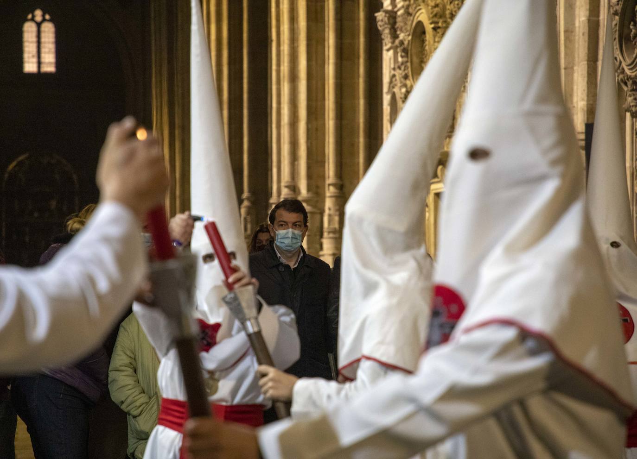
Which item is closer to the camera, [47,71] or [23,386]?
[23,386]

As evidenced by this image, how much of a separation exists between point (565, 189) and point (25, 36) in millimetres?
26348

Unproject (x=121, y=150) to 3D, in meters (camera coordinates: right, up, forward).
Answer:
(-0.29, 0.12, 1.41)

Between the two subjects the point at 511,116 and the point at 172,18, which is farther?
the point at 172,18

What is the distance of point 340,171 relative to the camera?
10836mm

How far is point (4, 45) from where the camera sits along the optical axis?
86.6 feet

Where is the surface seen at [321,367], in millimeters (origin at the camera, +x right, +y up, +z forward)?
(17, -675, 4703)

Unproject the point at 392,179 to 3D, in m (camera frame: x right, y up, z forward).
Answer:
(0.18, 0.12, 2.38)

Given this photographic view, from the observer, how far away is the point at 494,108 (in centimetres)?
165

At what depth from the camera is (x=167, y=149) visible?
1803 cm

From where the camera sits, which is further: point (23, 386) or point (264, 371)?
point (23, 386)

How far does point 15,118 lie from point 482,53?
25.7 metres

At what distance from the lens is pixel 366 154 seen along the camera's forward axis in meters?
10.9

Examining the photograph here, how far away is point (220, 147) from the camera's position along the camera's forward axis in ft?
10.6

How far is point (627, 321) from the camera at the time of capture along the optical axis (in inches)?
116

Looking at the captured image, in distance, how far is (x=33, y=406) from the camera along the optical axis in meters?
4.73

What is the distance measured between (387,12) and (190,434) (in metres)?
7.45

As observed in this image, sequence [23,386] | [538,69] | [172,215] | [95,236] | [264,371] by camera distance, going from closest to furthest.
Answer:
[95,236] < [538,69] < [264,371] < [23,386] < [172,215]

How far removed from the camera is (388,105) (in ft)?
28.7

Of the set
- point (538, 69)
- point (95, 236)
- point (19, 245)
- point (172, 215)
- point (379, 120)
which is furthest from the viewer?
point (19, 245)

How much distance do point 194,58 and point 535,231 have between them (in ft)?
6.21

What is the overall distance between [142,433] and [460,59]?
119 inches

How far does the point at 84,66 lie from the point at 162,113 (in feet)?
26.4
